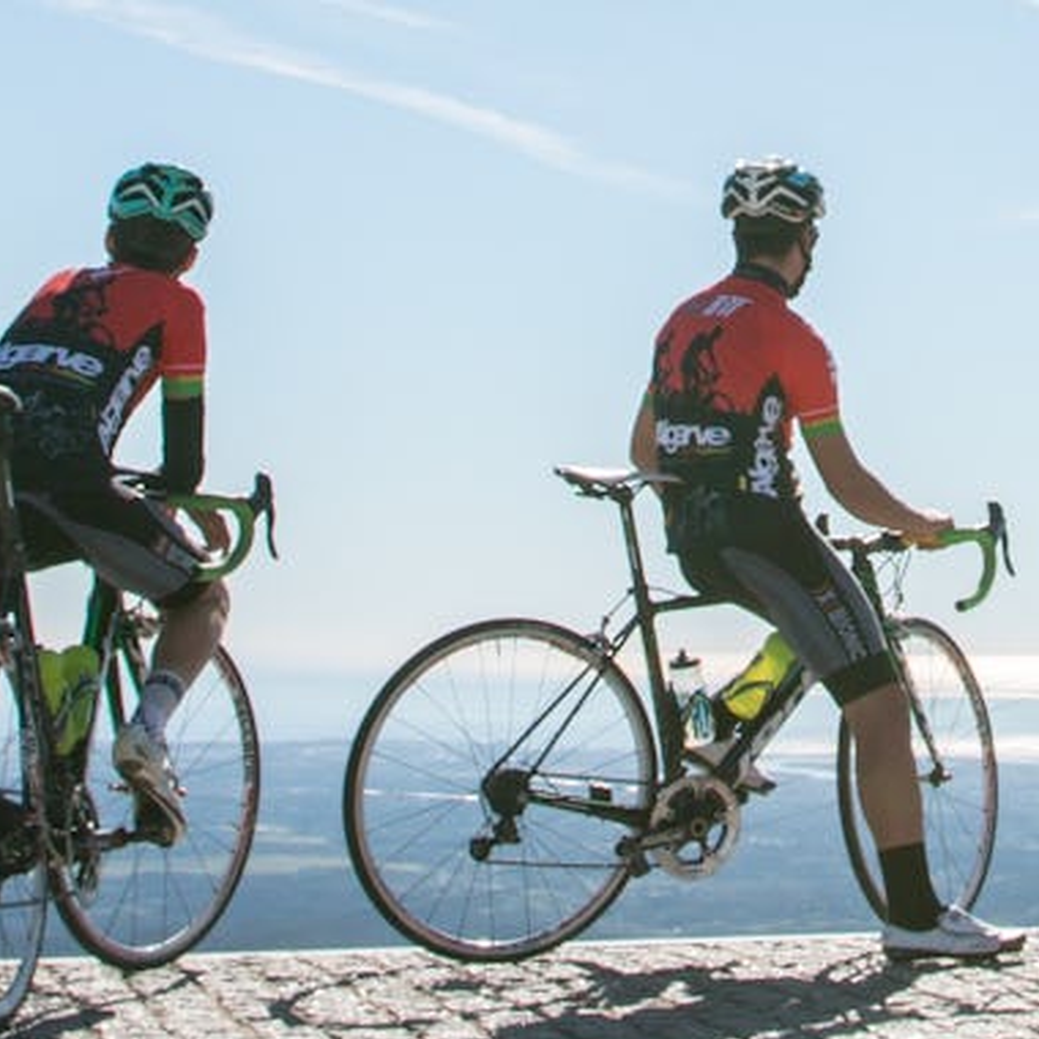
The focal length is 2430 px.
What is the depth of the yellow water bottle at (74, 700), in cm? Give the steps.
Opposite edges: (73, 644), (72, 756)
Physical size ≈ 28.4 cm
Apparent size = √((73 - 72)² + (756 - 644)²) = 112 px
Depth = focal length · physical size / apparent size = 2430 · 28.4 / 112 = 616.2 cm
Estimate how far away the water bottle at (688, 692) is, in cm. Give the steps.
Opposite edges: (683, 650), (702, 743)
Physical size ≈ 27.6 cm
Apparent size = √((702 - 683)² + (743 - 650)²) = 95 px
Depth = focal length · physical size / apparent size = 2430 · 27.6 / 95 = 706.0 cm
